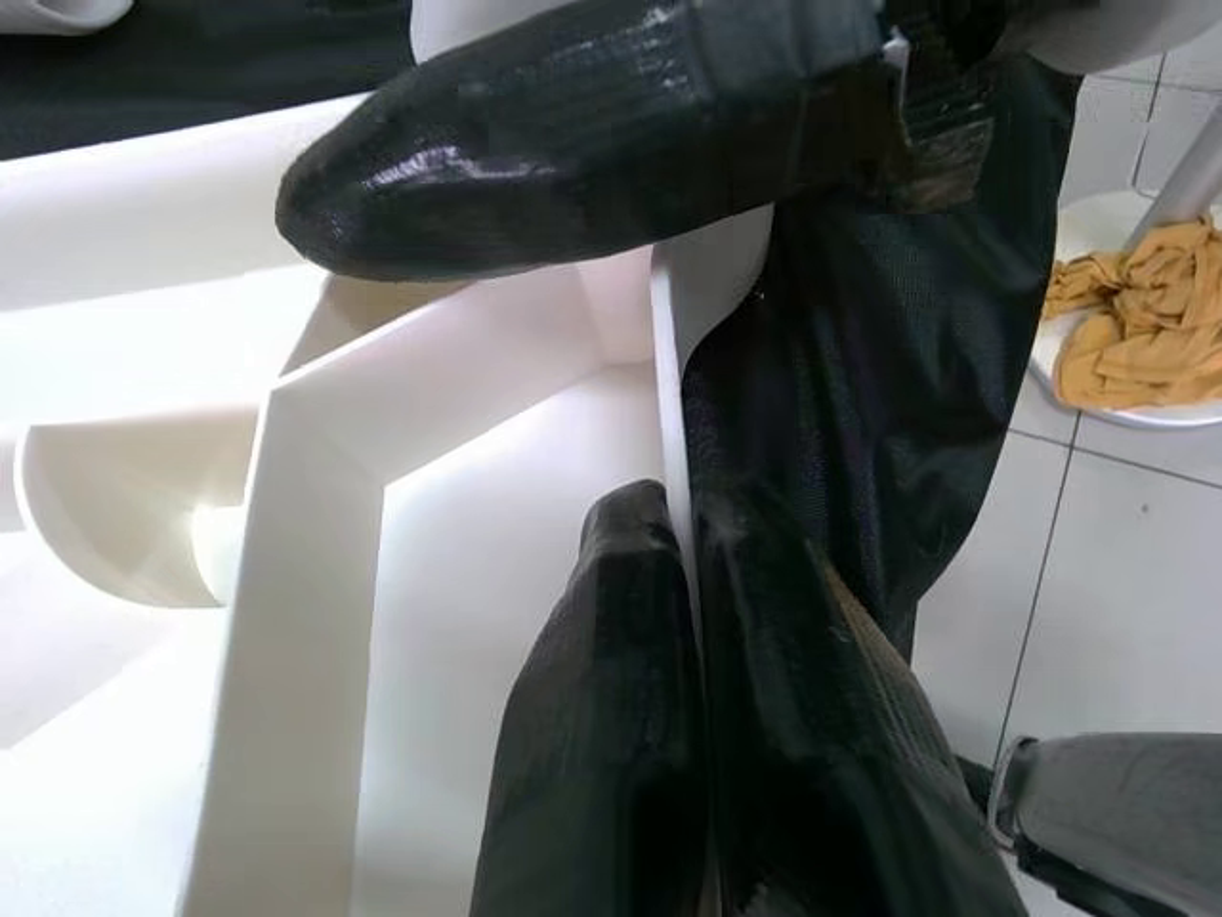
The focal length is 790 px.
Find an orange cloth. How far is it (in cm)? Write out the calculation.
Pixel: (1148, 348)
Edges: (1132, 255), (1132, 407)
Size in pixels = 407 - 255 = 152 px
True size ≈ 15.7 cm
Depth = focal length * true size / size in pixels = 790 * 15.7 / 152 = 81.6 cm
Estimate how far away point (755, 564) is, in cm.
7.0
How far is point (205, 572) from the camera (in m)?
0.167
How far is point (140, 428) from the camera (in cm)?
15.1
